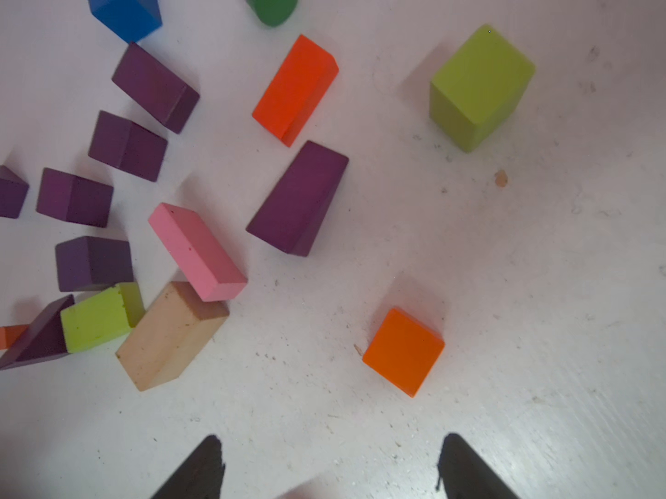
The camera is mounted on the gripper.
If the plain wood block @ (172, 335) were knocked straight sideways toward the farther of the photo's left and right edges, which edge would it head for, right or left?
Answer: right
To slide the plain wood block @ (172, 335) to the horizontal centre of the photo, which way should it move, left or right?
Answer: right
